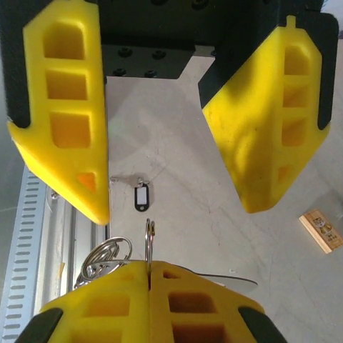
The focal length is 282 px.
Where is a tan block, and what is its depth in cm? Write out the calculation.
Location: (321, 230)
Endpoints: (313, 237), (330, 223)
Size in the image = sqrt((330 - 313)^2 + (237 - 223)^2) = 22 px
Real size ≈ 3.3 cm
Depth = focal length * real size / size in the image = 282 * 3.3 / 22 = 42.3 cm
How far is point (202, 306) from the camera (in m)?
0.071
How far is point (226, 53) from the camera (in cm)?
12.4
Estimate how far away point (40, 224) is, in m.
0.404
